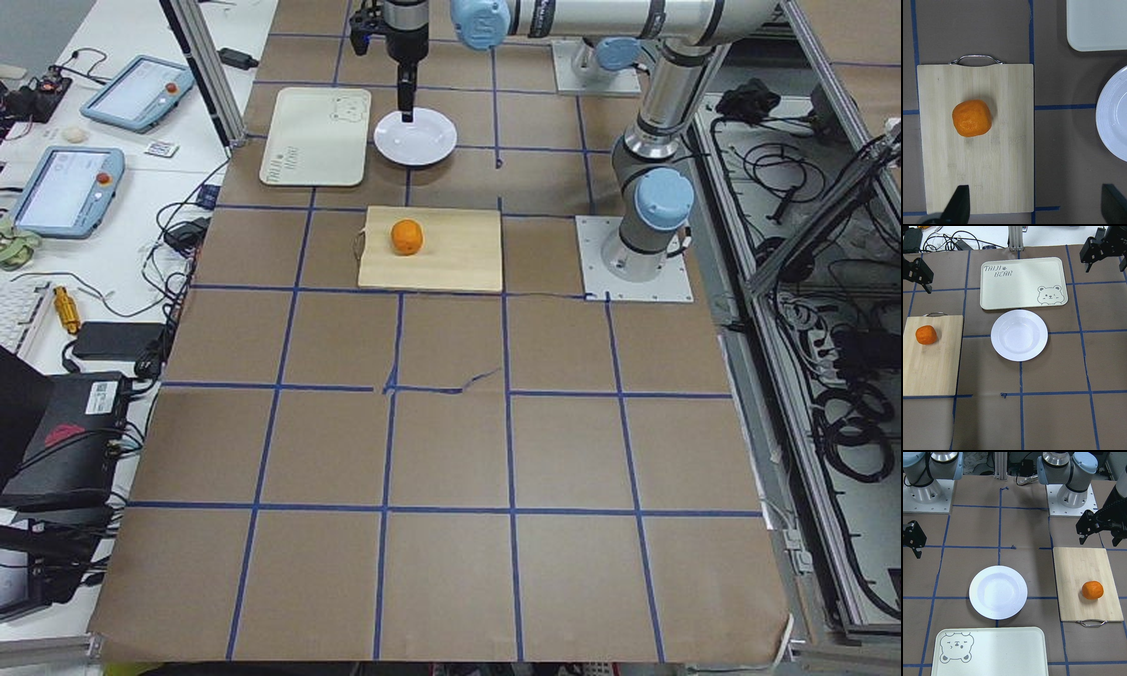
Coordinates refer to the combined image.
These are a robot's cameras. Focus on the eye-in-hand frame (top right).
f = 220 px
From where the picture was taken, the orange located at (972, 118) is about 0.406 meters away.
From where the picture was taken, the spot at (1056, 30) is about 0.446 meters away.
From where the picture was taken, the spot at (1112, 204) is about 0.129 meters away.
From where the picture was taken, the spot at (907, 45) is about 0.445 meters away.
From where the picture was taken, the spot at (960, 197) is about 0.129 meters away.
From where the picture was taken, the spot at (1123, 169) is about 0.493 meters away.
